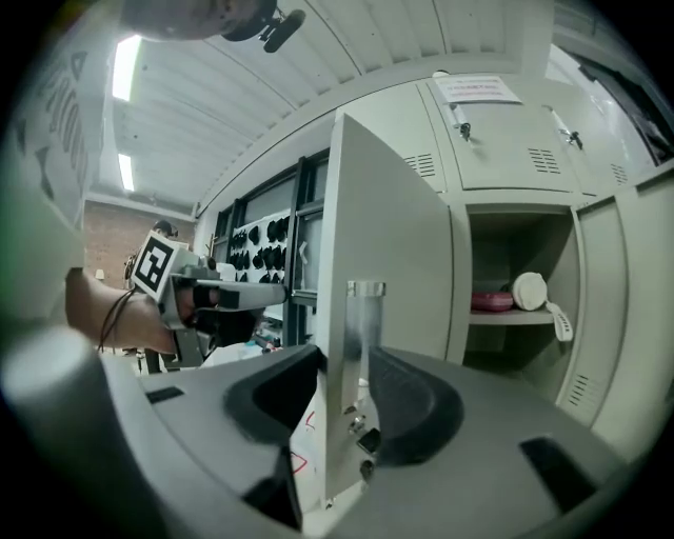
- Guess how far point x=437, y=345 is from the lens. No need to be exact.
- About 20 cm.
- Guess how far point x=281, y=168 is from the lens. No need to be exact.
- About 178 cm.
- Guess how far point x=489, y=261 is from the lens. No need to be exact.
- About 45 cm.
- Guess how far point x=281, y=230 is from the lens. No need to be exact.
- About 167 cm.
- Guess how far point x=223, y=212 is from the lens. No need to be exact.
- About 290 cm.
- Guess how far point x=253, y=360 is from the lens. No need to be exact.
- About 7 cm.
